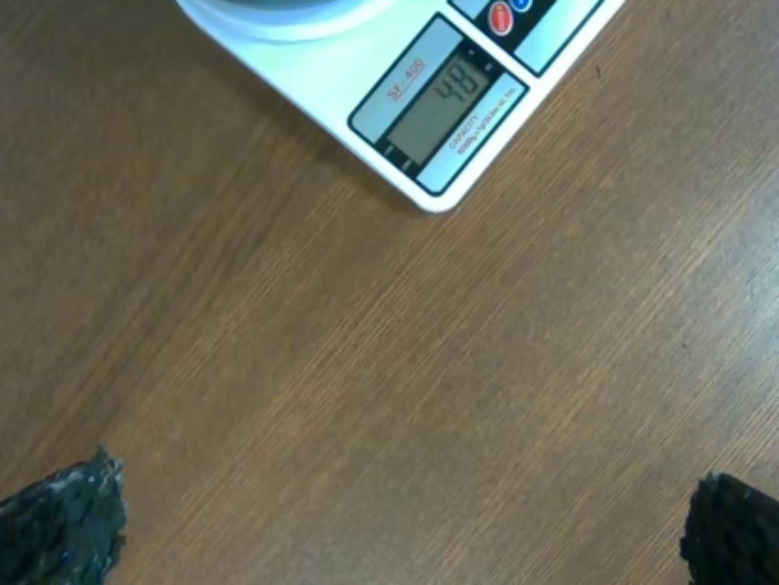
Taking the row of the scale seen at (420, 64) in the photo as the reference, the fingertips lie below it.
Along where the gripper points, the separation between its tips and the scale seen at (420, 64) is 22.8cm.
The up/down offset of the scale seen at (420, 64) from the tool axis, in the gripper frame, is 3.9cm up.
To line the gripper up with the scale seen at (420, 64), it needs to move 0.3cm to the right.
